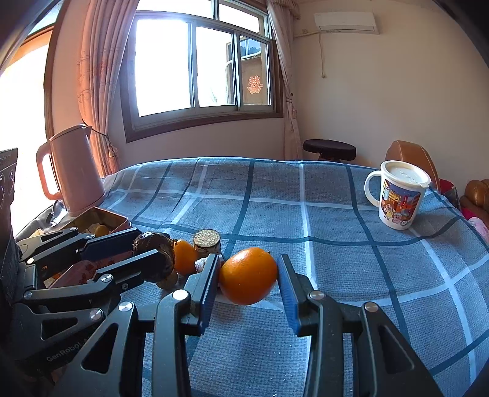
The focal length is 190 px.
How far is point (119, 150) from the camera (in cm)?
93.8
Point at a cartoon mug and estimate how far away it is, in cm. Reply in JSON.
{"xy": [405, 183], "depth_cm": 20.0}
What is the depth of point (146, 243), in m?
0.12
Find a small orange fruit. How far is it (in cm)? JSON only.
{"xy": [248, 274], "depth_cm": 10.3}
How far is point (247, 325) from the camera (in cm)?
14.6
